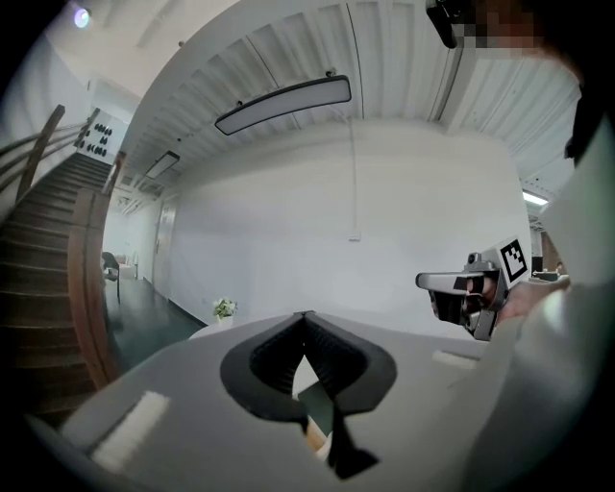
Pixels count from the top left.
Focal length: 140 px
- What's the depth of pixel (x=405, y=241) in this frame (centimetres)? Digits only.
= 100
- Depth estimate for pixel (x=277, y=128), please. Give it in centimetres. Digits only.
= 148
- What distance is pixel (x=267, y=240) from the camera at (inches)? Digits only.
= 55
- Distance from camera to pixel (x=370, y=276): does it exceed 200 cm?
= no
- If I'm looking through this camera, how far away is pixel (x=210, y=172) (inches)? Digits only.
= 75
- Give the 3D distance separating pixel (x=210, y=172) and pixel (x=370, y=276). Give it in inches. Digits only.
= 100
